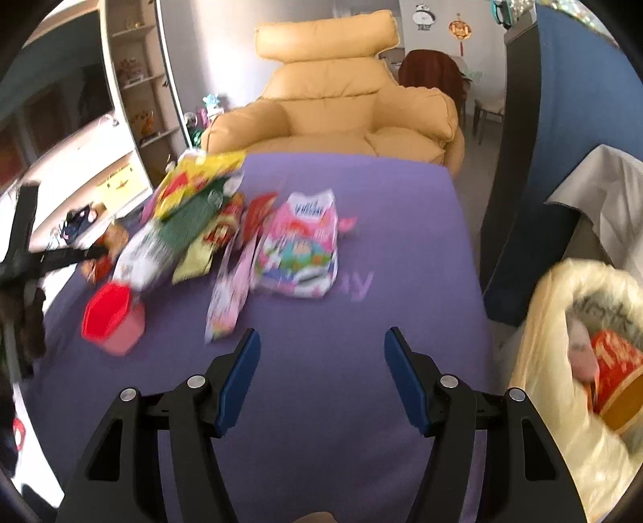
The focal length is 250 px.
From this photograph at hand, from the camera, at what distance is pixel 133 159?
1200 millimetres

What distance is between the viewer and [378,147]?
1.788ft

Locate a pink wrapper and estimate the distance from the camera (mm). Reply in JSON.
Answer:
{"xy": [227, 298], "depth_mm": 173}

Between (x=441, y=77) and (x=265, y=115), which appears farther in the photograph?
(x=441, y=77)

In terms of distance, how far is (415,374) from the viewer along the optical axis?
3.10 inches

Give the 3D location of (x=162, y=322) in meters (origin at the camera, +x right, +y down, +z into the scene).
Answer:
(-0.141, 0.045, 0.185)

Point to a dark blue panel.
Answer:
[563, 121]

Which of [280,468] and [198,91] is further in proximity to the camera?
[198,91]

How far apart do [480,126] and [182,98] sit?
131.81 inches

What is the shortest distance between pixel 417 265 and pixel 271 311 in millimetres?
129

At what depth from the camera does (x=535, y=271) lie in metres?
0.489

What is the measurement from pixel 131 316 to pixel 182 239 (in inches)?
3.27

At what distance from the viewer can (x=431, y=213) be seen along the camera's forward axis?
261mm

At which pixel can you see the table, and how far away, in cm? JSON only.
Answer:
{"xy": [402, 241], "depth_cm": 23.0}

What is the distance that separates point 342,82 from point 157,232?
0.978 meters

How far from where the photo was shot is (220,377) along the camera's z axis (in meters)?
0.077

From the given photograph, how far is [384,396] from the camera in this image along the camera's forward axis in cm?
13.4

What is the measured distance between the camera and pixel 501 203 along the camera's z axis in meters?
0.623

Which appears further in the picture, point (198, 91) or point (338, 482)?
point (198, 91)

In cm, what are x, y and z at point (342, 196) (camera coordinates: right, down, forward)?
(2.5, -9.3, 29.8)

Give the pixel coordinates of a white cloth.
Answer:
[603, 181]

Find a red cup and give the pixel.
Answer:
(113, 318)

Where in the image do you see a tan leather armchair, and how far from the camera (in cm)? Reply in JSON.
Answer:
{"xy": [338, 101], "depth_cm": 80.8}
